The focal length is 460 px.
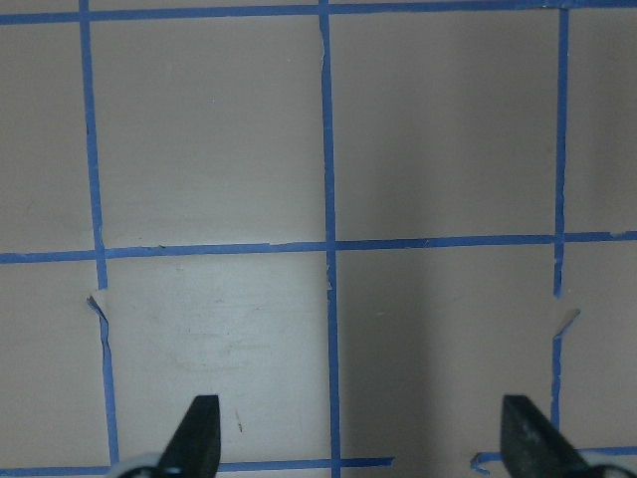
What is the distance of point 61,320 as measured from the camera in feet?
1.594

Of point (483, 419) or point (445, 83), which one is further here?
point (483, 419)

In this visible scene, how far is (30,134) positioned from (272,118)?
9.74 inches

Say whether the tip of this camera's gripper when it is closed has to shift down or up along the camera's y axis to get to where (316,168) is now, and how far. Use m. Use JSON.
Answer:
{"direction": "up", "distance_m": 0.130}

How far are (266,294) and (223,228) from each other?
3.24 inches

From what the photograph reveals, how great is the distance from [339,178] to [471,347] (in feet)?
0.753

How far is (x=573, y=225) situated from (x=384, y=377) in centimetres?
25.8

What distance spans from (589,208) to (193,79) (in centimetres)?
43.3

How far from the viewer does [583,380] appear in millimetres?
502

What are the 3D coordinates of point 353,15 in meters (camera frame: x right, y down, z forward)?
(0.031, -0.224, 0.463)

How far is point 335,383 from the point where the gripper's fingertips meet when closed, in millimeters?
351

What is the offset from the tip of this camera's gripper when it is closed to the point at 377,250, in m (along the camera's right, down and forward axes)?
(0.046, -0.046, 0.324)

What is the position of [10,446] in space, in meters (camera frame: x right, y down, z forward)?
(-0.340, 0.227, 0.497)

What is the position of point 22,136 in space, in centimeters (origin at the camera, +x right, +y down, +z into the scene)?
(-30.7, -10.3, 46.8)

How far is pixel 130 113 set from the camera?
0.468 metres

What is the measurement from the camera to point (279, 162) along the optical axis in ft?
1.556

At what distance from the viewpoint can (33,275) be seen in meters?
0.481

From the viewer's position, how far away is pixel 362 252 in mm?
485

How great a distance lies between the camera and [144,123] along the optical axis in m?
0.469

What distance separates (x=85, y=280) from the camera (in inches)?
19.00

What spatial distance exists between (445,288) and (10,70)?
49.9 cm

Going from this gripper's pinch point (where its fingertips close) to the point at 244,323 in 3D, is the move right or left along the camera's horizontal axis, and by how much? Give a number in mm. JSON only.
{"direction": "left", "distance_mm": 95}

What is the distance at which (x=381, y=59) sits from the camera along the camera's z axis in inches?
18.39

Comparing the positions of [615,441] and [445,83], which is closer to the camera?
[445,83]
